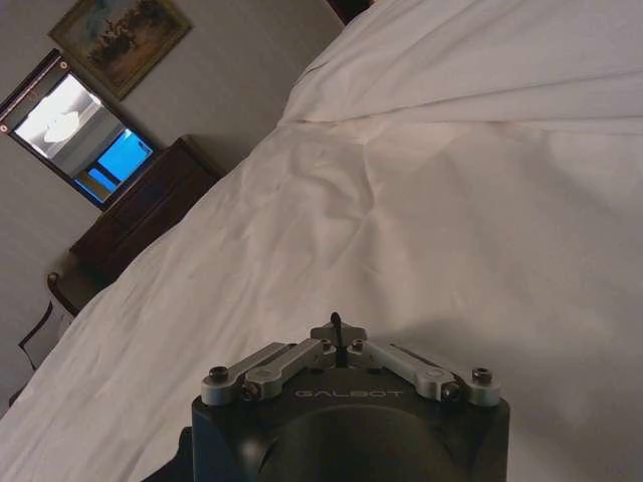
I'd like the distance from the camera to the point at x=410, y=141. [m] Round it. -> 0.5 m
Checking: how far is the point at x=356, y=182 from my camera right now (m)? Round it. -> 0.5 m
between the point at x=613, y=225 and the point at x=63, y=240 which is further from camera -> the point at x=63, y=240
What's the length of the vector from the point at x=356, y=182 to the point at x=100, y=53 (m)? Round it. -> 3.2 m
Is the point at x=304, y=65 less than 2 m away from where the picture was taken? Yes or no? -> no
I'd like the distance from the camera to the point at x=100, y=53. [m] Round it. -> 2.9 m
